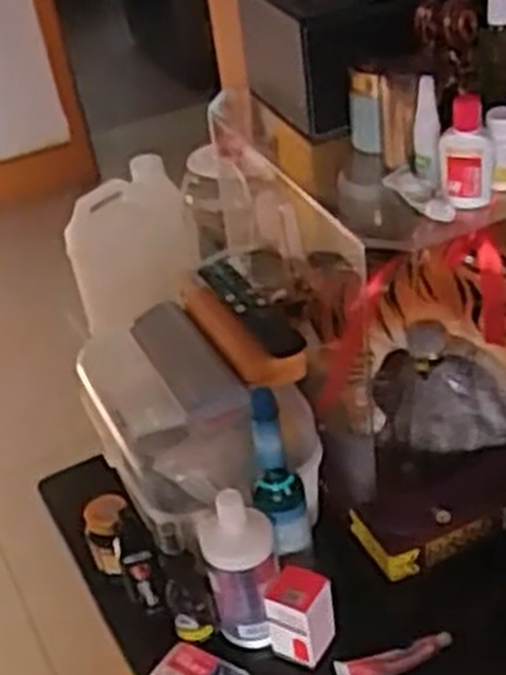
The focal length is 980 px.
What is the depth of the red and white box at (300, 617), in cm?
85.8
